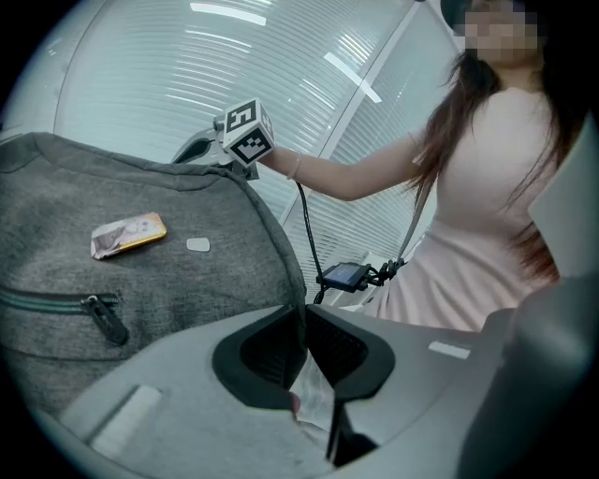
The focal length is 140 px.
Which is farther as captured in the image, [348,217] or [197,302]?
[348,217]

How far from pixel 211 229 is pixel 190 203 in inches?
2.31

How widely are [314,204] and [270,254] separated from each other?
1.405 feet

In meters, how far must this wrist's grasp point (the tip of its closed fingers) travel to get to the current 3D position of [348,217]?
0.583

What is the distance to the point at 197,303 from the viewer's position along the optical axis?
0.079 m

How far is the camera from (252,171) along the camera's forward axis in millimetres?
269

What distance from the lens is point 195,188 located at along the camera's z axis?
6.98 inches

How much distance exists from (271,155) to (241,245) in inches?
8.76

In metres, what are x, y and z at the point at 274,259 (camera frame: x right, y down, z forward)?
(-0.025, 0.022, 0.142)

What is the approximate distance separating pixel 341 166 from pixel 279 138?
0.240 metres

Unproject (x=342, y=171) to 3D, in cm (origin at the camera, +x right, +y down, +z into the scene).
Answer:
(9.1, -14.0, 27.5)

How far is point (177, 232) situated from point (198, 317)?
8.9cm

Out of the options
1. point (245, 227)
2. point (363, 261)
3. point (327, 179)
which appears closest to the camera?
point (245, 227)

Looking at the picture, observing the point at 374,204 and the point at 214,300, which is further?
the point at 374,204

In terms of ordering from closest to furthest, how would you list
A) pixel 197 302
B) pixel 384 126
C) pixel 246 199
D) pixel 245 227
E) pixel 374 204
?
1. pixel 197 302
2. pixel 245 227
3. pixel 246 199
4. pixel 384 126
5. pixel 374 204

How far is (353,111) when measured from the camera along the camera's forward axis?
352 mm

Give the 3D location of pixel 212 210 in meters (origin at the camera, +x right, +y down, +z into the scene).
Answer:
(-0.111, -0.035, 0.165)

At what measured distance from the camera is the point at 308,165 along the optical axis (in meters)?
0.277

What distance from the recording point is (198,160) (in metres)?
0.192

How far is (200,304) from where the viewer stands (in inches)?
3.15

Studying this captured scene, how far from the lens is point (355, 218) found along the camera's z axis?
645mm

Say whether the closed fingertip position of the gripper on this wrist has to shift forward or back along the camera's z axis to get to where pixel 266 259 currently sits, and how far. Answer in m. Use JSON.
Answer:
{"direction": "forward", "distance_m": 0.026}

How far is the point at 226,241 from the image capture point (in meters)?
0.138

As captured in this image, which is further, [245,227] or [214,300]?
[245,227]

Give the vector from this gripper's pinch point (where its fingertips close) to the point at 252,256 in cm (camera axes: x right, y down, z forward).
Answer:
(-5.3, -3.5, 2.3)

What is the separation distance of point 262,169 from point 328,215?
320mm

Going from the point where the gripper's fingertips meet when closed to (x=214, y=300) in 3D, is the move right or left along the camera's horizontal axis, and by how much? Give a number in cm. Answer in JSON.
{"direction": "left", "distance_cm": 6.9}
